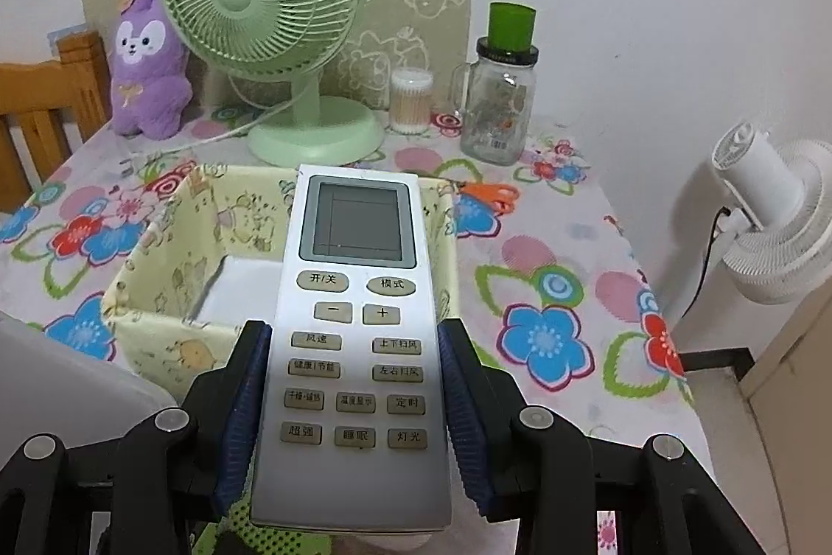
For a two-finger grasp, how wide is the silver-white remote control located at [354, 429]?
approx. 4.2 cm
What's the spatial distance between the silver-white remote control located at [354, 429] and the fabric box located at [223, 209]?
approx. 28.6 cm
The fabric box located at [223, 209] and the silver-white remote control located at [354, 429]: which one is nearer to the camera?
the silver-white remote control
